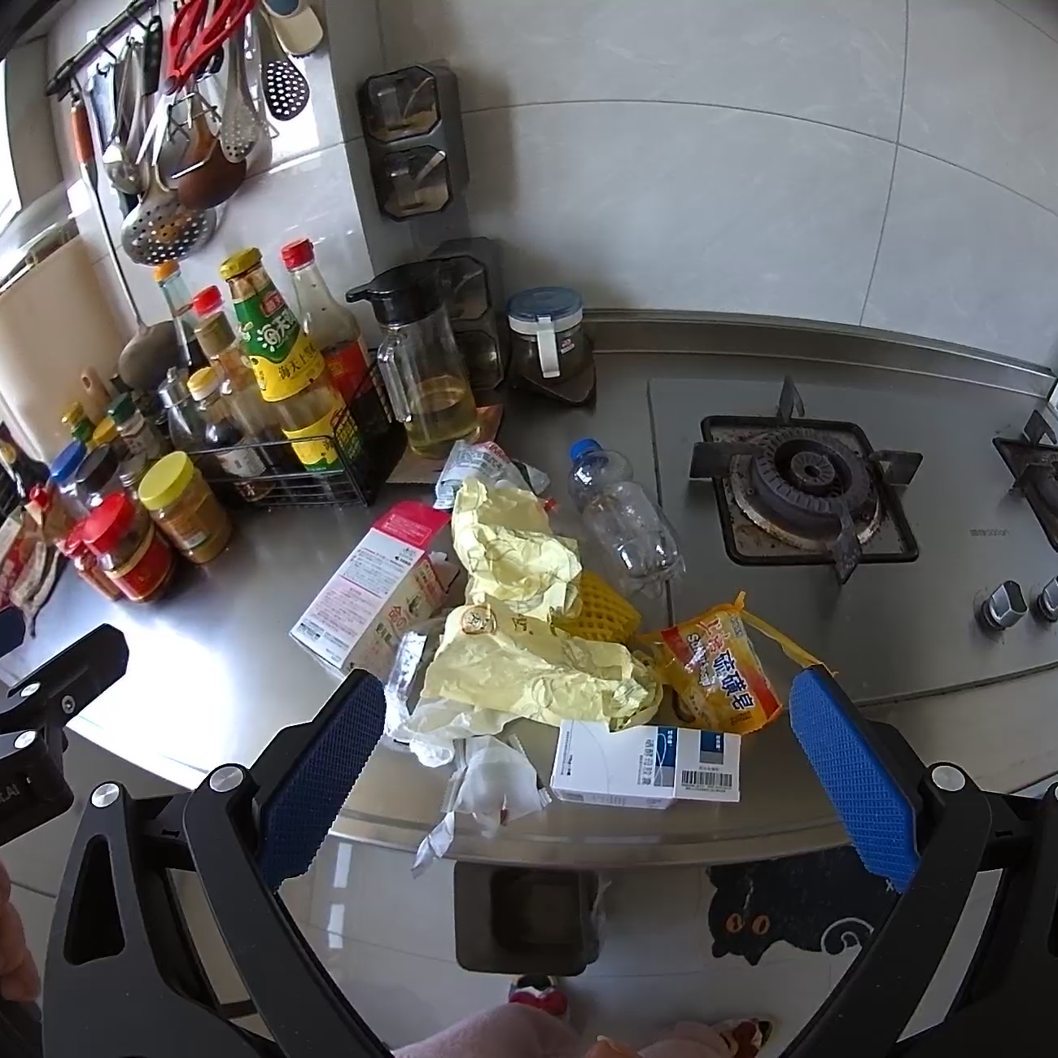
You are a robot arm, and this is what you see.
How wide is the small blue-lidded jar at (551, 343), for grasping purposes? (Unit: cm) 8.4 centimetres
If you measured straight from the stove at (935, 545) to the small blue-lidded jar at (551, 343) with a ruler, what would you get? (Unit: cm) 43.6 centimetres
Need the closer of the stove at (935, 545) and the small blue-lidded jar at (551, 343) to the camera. the stove
